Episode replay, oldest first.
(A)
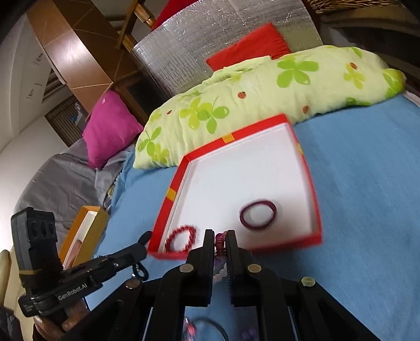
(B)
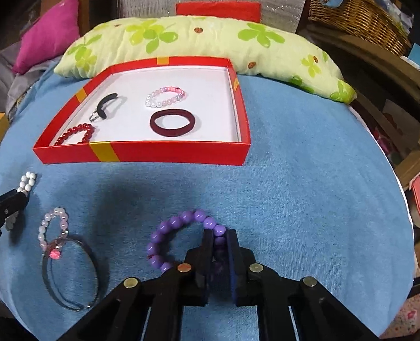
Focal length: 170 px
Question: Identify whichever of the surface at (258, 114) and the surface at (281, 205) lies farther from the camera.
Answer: surface at (258, 114)

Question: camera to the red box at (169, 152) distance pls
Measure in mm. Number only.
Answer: 152

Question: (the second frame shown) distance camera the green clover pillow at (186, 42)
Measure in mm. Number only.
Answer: 299

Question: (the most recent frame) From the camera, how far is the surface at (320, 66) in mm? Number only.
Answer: 307

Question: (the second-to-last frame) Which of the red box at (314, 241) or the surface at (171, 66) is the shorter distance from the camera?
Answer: red box at (314, 241)

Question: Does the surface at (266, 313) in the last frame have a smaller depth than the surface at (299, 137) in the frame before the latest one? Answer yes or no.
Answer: yes

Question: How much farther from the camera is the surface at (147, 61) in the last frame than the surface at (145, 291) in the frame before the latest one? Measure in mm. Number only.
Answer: 243

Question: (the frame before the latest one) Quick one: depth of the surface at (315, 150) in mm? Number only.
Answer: 252

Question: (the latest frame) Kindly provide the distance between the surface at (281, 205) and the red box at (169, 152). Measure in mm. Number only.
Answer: 111

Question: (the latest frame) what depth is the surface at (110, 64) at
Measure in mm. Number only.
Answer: 303

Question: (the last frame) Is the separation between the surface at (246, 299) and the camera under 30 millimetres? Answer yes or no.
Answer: no

